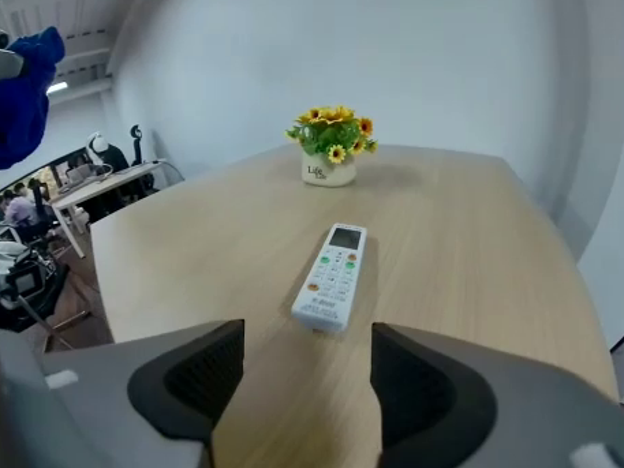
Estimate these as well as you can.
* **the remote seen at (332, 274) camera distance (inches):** 6.9
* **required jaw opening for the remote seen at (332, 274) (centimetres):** 4.2
